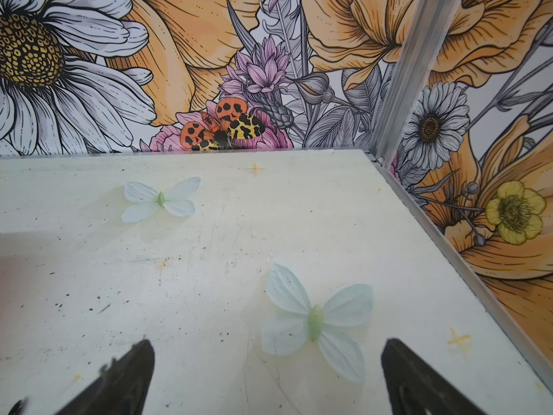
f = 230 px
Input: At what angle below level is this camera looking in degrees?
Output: About 42°.
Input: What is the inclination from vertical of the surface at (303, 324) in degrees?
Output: About 88°.
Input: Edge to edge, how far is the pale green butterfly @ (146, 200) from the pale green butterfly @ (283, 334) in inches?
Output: About 5.1 inches.
